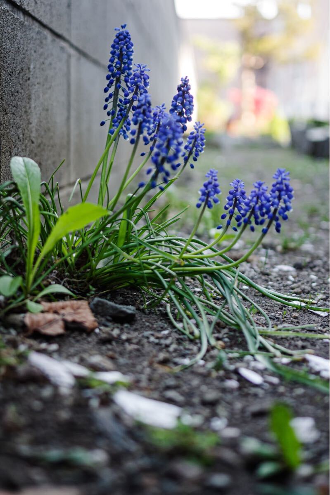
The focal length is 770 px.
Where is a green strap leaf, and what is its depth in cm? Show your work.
Location: (29, 198)
Opposite edges: (24, 157), (30, 269)
Size in pixels = √((30 - 24)² + (269 - 157)²) = 112 px
Physical size ≈ 6.8 cm
Distance from the camera = focal length · physical size / size in pixels = 770 · 6.8 / 112 = 46.8 cm
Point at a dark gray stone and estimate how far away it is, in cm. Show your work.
Location: (112, 310)
Opposite edges: (89, 304), (134, 316)
Size in pixels = √((134 - 89)² + (316 - 304)²) = 47 px
Physical size ≈ 2.9 cm
Distance from the camera = focal length · physical size / size in pixels = 770 · 2.9 / 47 = 47.5 cm
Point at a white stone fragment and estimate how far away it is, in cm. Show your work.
Location: (148, 409)
Opposite edges: (113, 397), (176, 420)
Size in pixels = √((176 - 113)² + (420 - 397)²) = 67 px
Physical size ≈ 3.4 cm
Distance from the camera = focal length · physical size / size in pixels = 770 · 3.4 / 67 = 39.1 cm
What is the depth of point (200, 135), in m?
0.479
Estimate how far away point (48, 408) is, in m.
0.376
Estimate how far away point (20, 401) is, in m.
0.377
